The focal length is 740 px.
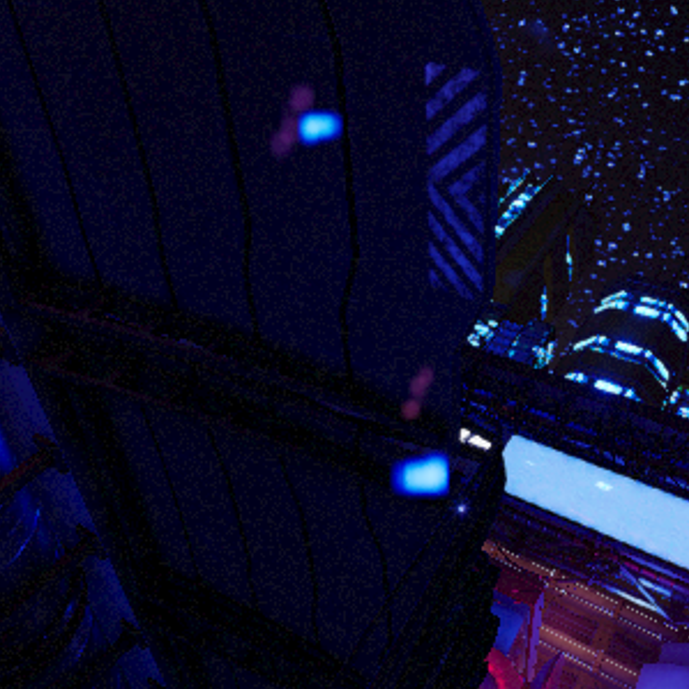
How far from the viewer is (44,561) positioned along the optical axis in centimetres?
875

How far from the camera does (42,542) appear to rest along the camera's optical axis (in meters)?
8.72

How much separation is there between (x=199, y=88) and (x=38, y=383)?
4.02 m

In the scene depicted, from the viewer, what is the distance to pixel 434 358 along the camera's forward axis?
459 centimetres

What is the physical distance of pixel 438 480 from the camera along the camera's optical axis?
5314mm

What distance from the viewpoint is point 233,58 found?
163 inches

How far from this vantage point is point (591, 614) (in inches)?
2297

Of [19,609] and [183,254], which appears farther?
[19,609]

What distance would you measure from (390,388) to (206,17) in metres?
2.61

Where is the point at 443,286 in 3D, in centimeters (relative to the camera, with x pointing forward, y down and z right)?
(418, -35, 57)

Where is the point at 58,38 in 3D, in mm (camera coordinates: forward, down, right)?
(4843, -2085, -1924)

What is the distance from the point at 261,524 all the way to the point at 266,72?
15.7ft

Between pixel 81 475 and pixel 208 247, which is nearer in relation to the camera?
pixel 208 247

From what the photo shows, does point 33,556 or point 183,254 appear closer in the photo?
point 183,254

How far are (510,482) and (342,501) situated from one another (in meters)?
34.5

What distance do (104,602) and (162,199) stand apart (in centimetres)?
720

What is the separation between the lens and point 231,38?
4047 mm

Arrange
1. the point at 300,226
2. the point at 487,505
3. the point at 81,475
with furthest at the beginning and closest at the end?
the point at 81,475 → the point at 487,505 → the point at 300,226

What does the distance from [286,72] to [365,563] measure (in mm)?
4428

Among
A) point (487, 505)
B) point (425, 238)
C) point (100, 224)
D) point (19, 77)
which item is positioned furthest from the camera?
point (100, 224)

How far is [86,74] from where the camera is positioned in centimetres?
492

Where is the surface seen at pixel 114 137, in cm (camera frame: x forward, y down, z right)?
(517, -150, -164)

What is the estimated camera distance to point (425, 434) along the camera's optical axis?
491cm
